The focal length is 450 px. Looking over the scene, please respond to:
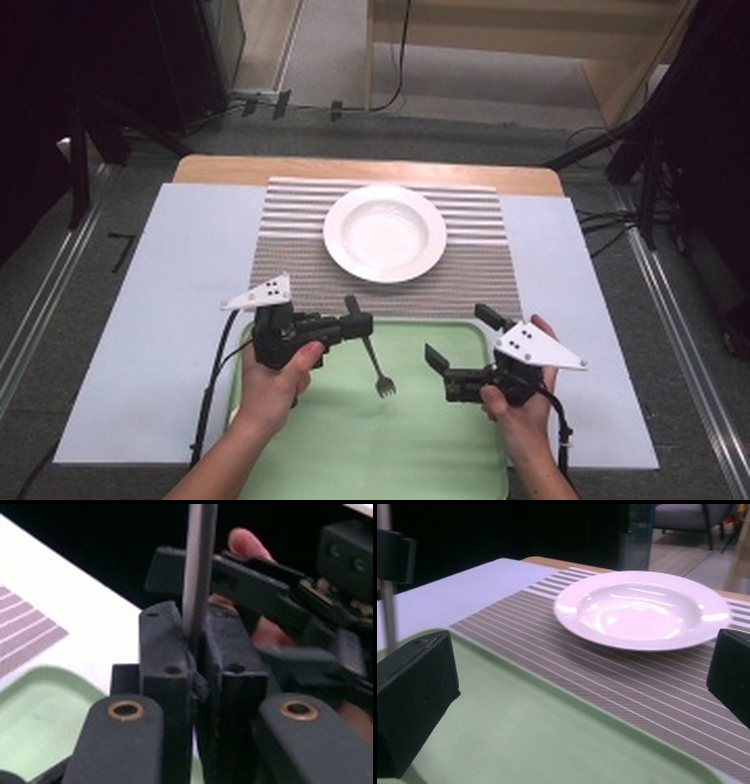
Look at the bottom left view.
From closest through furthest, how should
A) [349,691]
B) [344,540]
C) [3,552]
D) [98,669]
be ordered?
1. [349,691]
2. [344,540]
3. [98,669]
4. [3,552]

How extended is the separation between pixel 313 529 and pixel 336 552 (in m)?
0.870

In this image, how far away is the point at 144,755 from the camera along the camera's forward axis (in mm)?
63

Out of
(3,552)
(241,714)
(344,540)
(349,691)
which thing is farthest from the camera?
(3,552)

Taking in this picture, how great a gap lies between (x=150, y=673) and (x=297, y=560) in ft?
3.513

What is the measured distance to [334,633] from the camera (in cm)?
22.1

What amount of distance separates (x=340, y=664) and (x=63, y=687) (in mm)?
201

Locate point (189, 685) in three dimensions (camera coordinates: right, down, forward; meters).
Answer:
(0.000, 0.008, 0.085)

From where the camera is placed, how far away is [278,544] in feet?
3.582

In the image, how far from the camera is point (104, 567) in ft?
3.906

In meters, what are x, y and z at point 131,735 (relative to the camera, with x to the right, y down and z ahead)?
(-0.008, 0.014, 0.067)

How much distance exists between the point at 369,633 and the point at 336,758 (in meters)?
0.177

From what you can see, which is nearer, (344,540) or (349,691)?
(349,691)

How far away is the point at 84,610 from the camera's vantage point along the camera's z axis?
449mm

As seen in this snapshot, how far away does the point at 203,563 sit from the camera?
0.291ft

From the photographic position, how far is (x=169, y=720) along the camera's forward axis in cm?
8.3

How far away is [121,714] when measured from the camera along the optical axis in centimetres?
7.3

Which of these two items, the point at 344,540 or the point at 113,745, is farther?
the point at 344,540

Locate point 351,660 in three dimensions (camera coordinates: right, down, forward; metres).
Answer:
(0.068, 0.007, 0.196)

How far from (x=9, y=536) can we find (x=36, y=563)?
52mm

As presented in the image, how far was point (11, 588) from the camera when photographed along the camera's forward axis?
0.401 m

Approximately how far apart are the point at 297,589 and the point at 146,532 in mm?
927

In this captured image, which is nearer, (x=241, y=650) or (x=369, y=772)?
(x=369, y=772)
